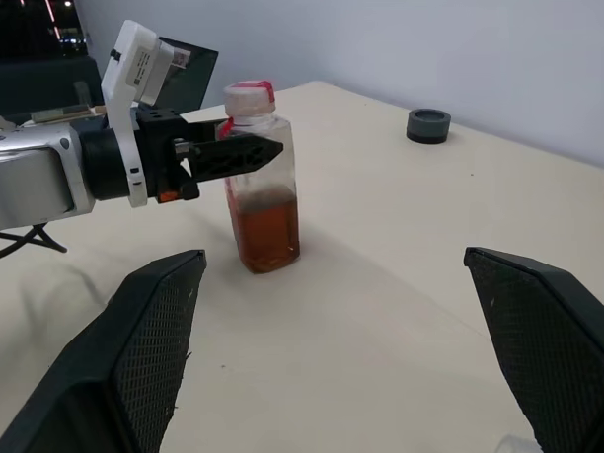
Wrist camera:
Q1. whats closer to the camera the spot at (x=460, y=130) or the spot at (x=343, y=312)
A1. The spot at (x=343, y=312).

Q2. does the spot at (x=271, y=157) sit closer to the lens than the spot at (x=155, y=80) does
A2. No.

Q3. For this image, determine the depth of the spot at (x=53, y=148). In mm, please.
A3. 222 mm.

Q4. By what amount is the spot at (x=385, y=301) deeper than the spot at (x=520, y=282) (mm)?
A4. 242 mm.

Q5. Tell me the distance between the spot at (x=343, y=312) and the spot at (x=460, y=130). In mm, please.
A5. 448 mm.

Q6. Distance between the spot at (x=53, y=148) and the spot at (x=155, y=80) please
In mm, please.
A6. 72 mm.

